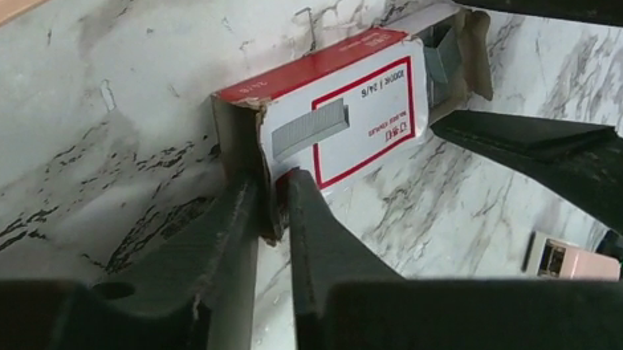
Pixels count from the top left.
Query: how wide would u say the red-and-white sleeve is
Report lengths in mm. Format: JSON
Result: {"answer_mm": 37}
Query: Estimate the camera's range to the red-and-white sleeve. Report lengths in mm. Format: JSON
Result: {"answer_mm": 154}
